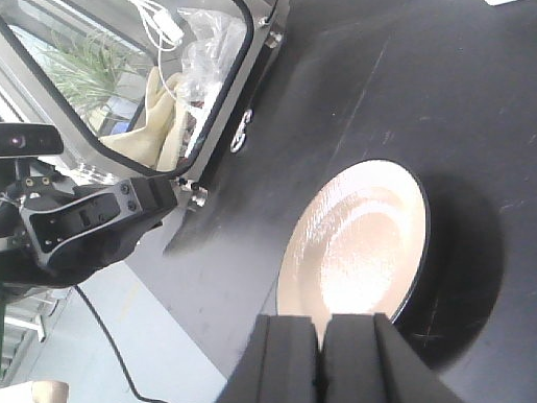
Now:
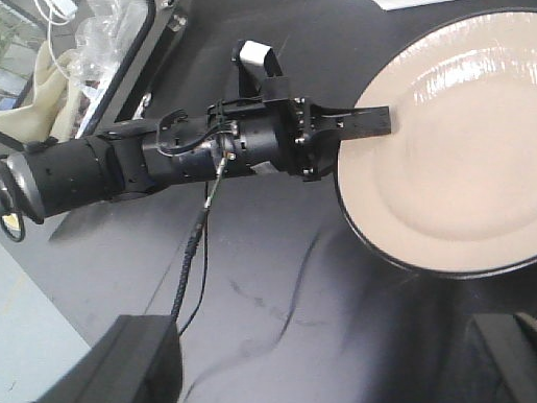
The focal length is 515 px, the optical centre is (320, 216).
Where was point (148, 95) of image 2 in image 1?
[249, 111]
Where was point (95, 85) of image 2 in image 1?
[200, 105]
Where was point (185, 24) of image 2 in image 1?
[281, 40]
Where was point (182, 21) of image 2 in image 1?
[279, 37]
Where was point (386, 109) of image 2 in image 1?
moved
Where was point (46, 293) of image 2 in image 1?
[162, 303]
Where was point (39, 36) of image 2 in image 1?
[146, 62]
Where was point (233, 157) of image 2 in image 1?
moved
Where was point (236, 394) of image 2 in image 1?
out of view
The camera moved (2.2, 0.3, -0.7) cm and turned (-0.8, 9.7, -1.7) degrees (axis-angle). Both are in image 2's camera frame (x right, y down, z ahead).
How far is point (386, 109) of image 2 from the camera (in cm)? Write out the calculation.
Match in image 1: it moved, so can't triangulate
Depth: about 43.2 cm
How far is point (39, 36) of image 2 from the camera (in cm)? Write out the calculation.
Match in image 1: (146, 62)
Lens distortion: small
Without the rotation = (146, 62) rotated by (0.8, -9.7, 1.7) degrees = (46, 35)
Shift in x = 46 - 39 = 7 px, too small to triangulate
Depth: about 132.7 cm
